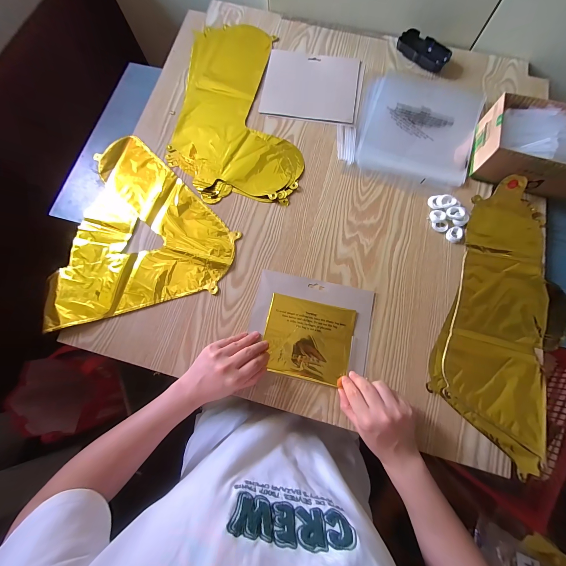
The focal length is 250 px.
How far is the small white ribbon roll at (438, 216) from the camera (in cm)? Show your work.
Opposite edges: (428, 216), (446, 216)
True size ~ 3.1 cm
Apparent size = 446 - 428 = 18 px
Depth = focal length * true size / apparent size = 250 * 3.1 / 18 = 43.1 cm
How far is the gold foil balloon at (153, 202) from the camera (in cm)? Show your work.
Opposite edges: (44, 331), (240, 233)
True size ~ 39.4 cm
Apparent size = sqrt((240 - 44)**2 + (331 - 233)**2) = 219 px
Depth = focal length * true size / apparent size = 250 * 39.4 / 219 = 45.0 cm
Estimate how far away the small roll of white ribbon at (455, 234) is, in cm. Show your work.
Opposite edges: (445, 235), (463, 235)
True size ~ 3.3 cm
Apparent size = 463 - 445 = 18 px
Depth = focal length * true size / apparent size = 250 * 3.3 / 18 = 45.8 cm
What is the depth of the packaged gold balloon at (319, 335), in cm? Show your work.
Opposite edges: (250, 318), (368, 342)
True size ~ 19.7 cm
Apparent size = sqrt((368 - 250)**2 + (342 - 318)**2) = 120 px
Depth = focal length * true size / apparent size = 250 * 19.7 / 120 = 41.0 cm
